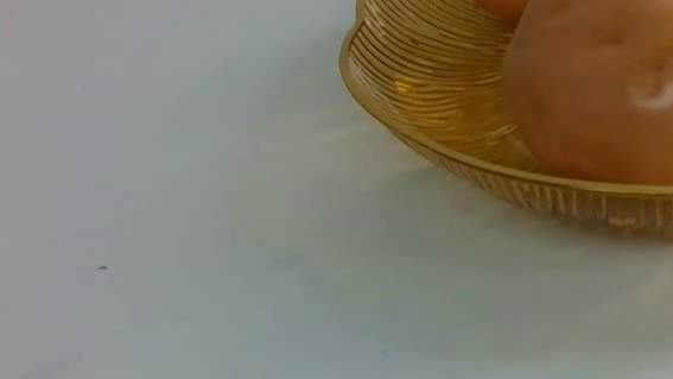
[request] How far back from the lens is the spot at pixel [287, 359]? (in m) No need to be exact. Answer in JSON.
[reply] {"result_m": 0.32}
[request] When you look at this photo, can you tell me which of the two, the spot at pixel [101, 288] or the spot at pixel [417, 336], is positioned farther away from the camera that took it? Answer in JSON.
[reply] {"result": "spot at pixel [101, 288]"}
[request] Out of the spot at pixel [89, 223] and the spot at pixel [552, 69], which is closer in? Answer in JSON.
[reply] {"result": "spot at pixel [552, 69]"}
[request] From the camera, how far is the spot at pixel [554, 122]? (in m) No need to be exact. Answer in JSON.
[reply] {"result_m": 0.29}
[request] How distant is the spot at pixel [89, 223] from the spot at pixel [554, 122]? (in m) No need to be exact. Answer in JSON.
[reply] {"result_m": 0.19}
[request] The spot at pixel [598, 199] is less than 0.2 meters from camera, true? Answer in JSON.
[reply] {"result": false}
